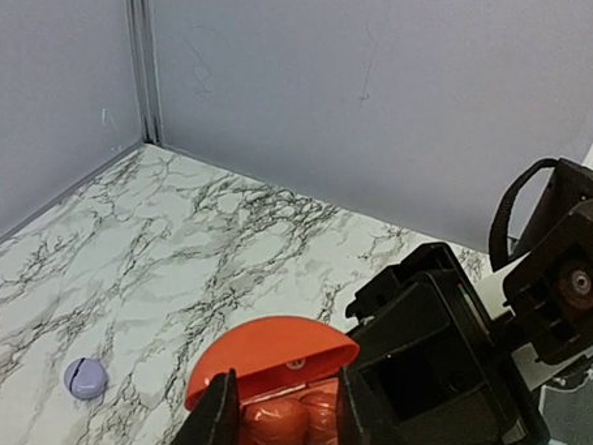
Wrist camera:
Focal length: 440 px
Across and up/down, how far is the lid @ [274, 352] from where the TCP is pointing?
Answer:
left 0.3cm, up 0.3cm
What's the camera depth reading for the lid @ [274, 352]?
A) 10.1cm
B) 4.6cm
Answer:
A) 10.1cm
